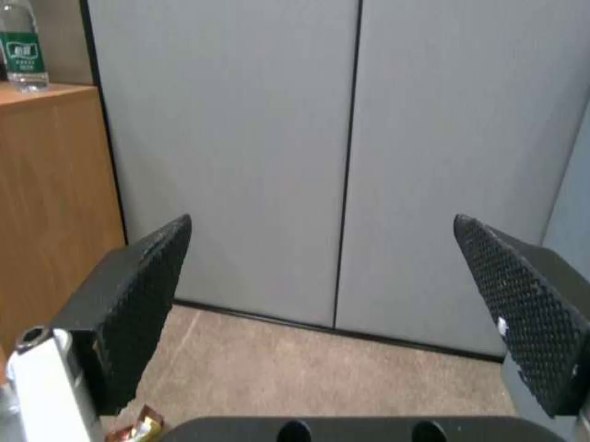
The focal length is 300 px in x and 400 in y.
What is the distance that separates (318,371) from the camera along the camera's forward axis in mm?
669

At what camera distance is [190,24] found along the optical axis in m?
0.586

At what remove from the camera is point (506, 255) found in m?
0.090

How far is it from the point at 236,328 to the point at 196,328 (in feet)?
0.326

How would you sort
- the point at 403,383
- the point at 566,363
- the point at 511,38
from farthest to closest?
1. the point at 403,383
2. the point at 511,38
3. the point at 566,363

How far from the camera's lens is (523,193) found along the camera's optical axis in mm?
553

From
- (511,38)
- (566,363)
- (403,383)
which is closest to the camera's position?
(566,363)

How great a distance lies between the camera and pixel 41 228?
566 millimetres

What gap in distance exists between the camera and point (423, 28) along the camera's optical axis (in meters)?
0.503

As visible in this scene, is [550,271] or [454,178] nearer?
[550,271]

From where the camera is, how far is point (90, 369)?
7.2 centimetres

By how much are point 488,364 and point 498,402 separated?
0.083 meters

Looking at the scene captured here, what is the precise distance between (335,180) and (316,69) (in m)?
0.172

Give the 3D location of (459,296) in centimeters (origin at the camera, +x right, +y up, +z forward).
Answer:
(36.2, -12.7, 65.3)

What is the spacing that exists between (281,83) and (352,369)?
0.490 metres

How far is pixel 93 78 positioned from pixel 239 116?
356 millimetres

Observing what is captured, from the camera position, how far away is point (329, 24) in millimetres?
533

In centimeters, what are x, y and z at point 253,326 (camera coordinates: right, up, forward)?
(-10.8, -20.9, 77.2)

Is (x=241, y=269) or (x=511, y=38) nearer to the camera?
(x=511, y=38)

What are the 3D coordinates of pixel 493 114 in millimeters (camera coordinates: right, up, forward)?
(351, 139, 522)

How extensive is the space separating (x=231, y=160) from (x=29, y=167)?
1.196 feet

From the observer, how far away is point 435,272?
2.124ft

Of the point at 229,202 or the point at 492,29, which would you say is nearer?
the point at 492,29
